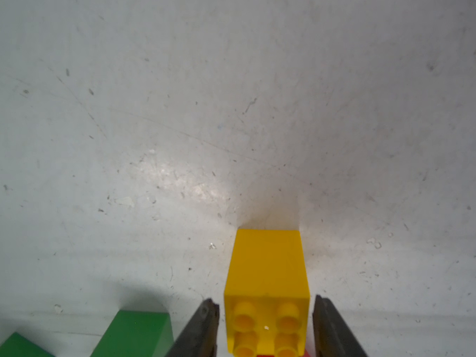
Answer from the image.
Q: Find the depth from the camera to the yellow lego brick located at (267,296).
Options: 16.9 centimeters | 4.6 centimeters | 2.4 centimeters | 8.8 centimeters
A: 8.8 centimeters
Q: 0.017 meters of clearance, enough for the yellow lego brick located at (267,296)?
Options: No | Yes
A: No
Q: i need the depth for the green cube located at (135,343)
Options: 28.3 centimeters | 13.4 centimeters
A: 13.4 centimeters
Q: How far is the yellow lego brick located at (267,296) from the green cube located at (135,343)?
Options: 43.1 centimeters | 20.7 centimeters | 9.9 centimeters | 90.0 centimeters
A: 9.9 centimeters
